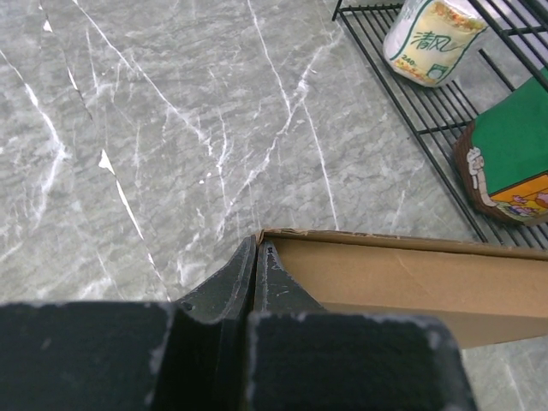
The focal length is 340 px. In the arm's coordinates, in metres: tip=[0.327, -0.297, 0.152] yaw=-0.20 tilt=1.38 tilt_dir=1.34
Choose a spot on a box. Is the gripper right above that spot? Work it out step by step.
Box: at (485, 290)
Spot straight below the gripper: (234, 310)
Error right in the picture: about 0.118 m
Error up in the picture: about -0.011 m (measured parallel to the ground, though from here the point appears above the landing spot)
Picture right, in the arm's axes = (cos(yaw), sin(yaw)) = (cos(-0.20), sin(-0.20)) = (0.980, -0.199)
Picture up, in the arm's axes = (-sin(yaw), cos(yaw)) = (0.199, 0.980)
Move = error right * picture right + error up * picture up = 0.118 * (0.980, -0.199) + (-0.011) * (0.199, 0.980) = (0.113, -0.034) m
New position = tip + move = (0.327, -0.297) + (0.113, -0.034) = (0.440, -0.331) m
Length of the move = sqrt(0.113^2 + (-0.034)^2) = 0.118 m
Lined up (within 0.02 m)? 0.118 >= 0.02, so no
